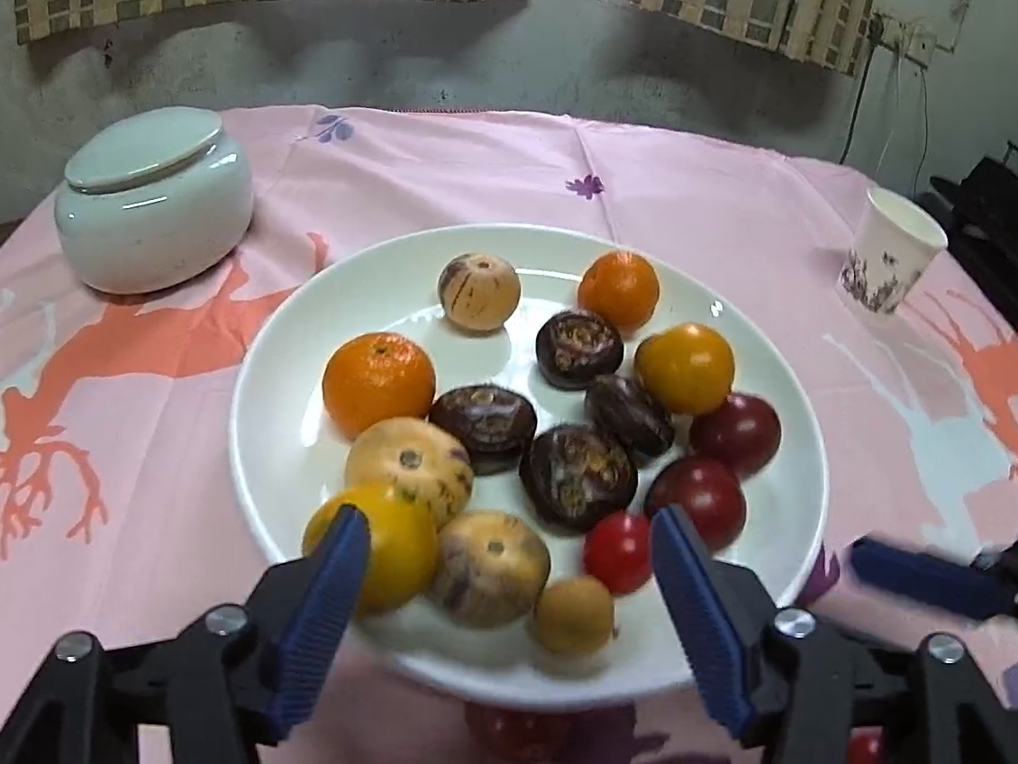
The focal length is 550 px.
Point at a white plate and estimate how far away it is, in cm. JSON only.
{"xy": [290, 454], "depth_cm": 20.7}
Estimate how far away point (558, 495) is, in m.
0.19
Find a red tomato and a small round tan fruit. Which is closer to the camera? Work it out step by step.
Red tomato: at (615, 548), depth ≈ 17.5 cm
Small round tan fruit: at (480, 287), depth ≈ 26.3 cm
Compare the depths: 17.5 < 26.3
Answer: red tomato
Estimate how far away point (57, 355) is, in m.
0.24
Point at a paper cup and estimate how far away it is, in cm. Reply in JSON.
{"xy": [895, 243], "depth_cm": 30.5}
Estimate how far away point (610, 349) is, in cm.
25.8
